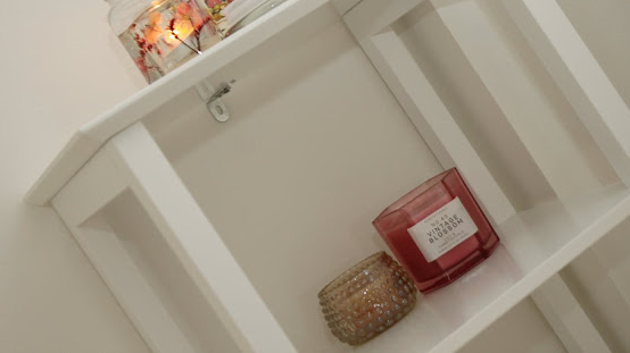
### How far away from the viewer does the red candle in glass jar @ <437, 232> sit?
Options: 1139 mm | 535 mm
1139 mm

### Estimate how far from the lens the white label on candle @ <442, 229> is.
Options: 2403 mm | 5060 mm | 1141 mm | 542 mm
1141 mm

### Of the clear glass jar @ <167, 10> and pixel <541, 82>, which lies nearer to the camera?
Options: the clear glass jar @ <167, 10> | pixel <541, 82>
the clear glass jar @ <167, 10>

### Under 2000 mm from the camera, the amber textured votive holder @ <367, 299>?
Options: Yes | No
Yes

